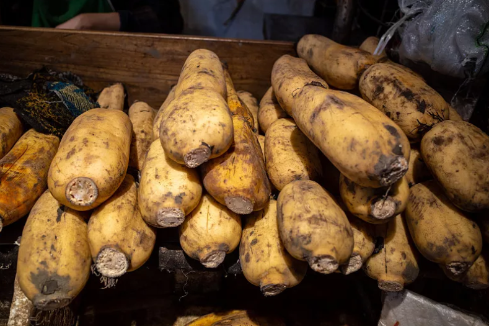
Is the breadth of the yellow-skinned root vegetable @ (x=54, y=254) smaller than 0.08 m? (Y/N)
N
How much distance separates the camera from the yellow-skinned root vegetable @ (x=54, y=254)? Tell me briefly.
In this image, the depth of the yellow-skinned root vegetable @ (x=54, y=254) is roughly 0.558 m.
